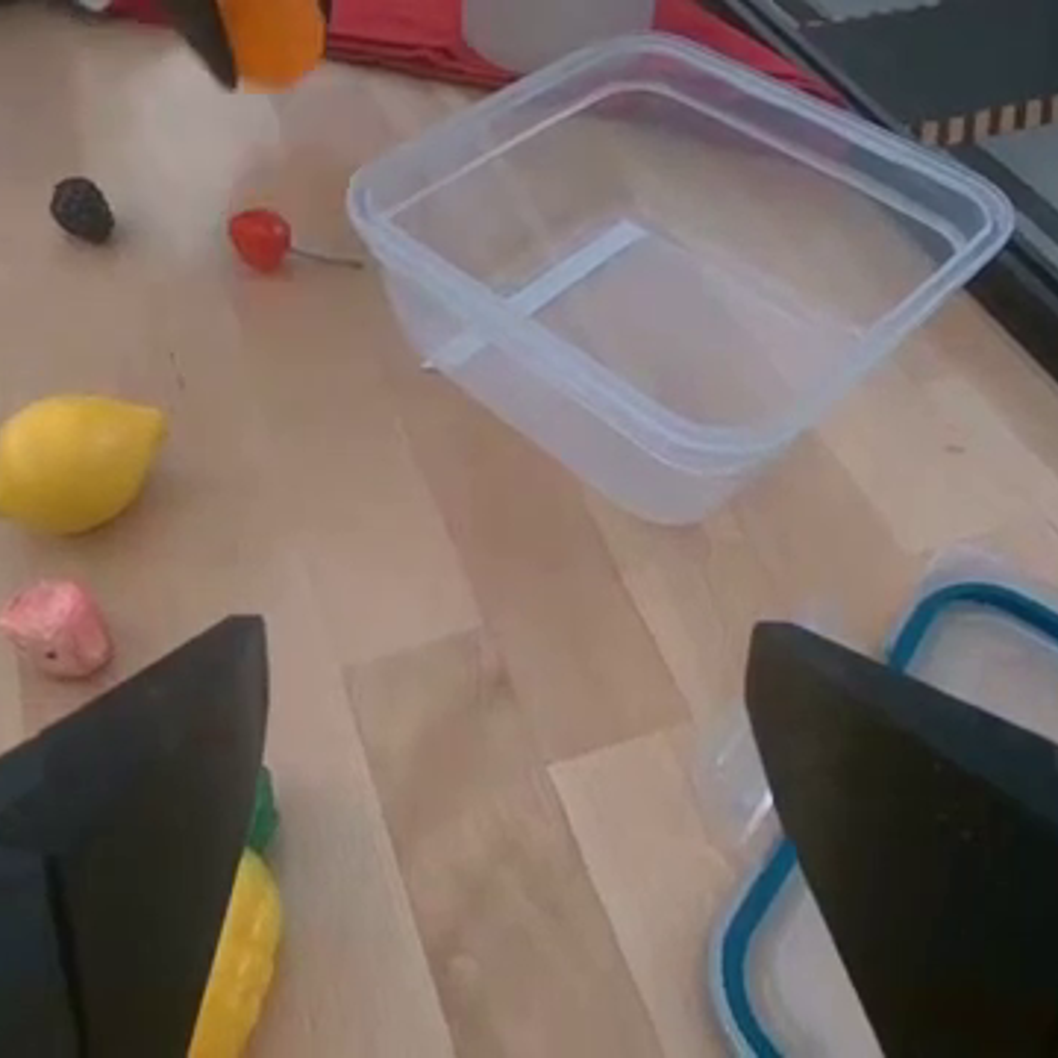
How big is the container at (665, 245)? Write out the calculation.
True span ~ 16.6 cm
Edge pixels: (476, 398), (804, 95)
Span in pixels = sqrt((804 - 476)**2 + (398 - 95)**2) = 447 px
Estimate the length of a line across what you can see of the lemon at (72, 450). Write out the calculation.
True span ~ 4.4 cm
Edge pixels: (46, 529), (90, 398)
Span in pixels = sqrt((90 - 46)**2 + (529 - 398)**2) = 138 px
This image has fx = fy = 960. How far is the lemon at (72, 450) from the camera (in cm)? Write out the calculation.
Depth = focal length * true span / span in pixels = 960 * 4.4 / 138 = 30.6 cm
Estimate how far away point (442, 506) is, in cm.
32.6
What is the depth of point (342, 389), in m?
0.359
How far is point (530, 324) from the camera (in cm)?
28.3
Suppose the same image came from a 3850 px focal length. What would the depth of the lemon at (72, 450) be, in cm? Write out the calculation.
Depth = focal length * true span / span in pixels = 3850 * 4.4 / 138 = 122.8 cm
